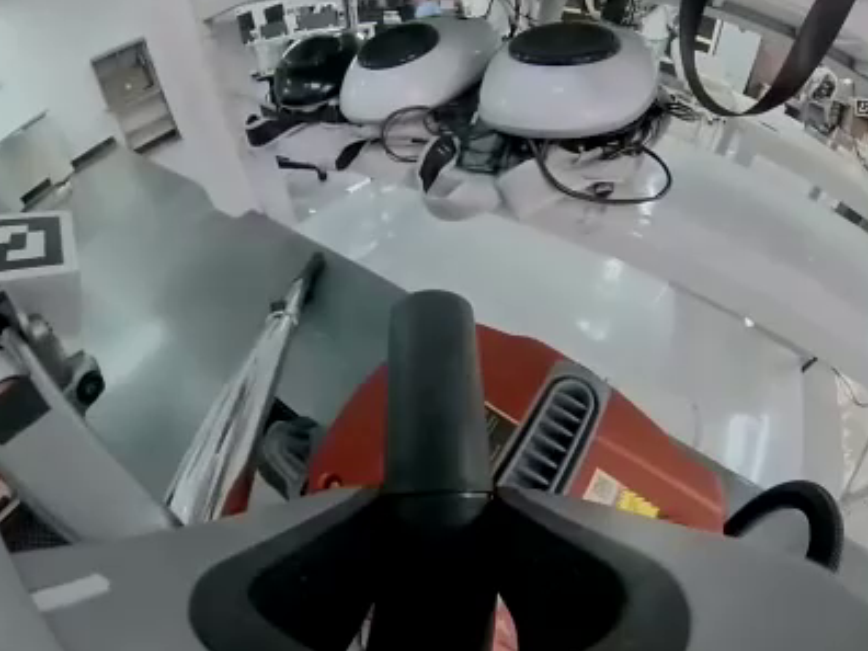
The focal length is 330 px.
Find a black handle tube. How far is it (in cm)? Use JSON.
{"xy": [435, 391], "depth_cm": 10.5}
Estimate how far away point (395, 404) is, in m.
0.11
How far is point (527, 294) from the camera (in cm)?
96.9
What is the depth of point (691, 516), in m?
0.15
